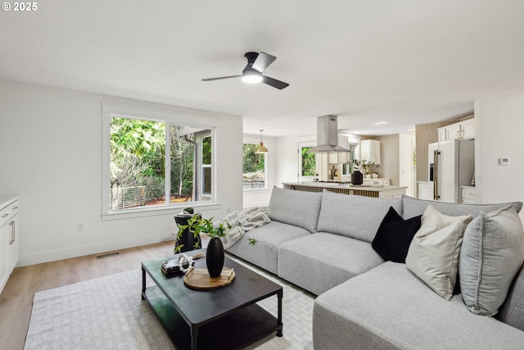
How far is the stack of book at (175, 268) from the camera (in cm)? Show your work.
Opposite edges: (160, 269), (194, 263)
Real size ~ 27.6 cm
Size in the image = sqrt((194 - 160)**2 + (269 - 263)**2) = 35 px
Focal length ~ 260 px
Distance from the camera = focal length * real size / size in the image = 260 * 27.6 / 35 = 205.0 cm
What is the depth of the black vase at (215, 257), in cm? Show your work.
Opposite edges: (215, 237), (215, 278)
Real size ~ 30.1 cm
Size in the image = 278 - 237 = 41 px
Distance from the camera = focal length * real size / size in the image = 260 * 30.1 / 41 = 190.9 cm
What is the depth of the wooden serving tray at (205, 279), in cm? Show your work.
Opposite edges: (183, 278), (234, 277)
Real size ~ 37.8 cm
Size in the image = sqrt((234 - 183)**2 + (278 - 277)**2) = 51 px
Distance from the camera = focal length * real size / size in the image = 260 * 37.8 / 51 = 192.7 cm
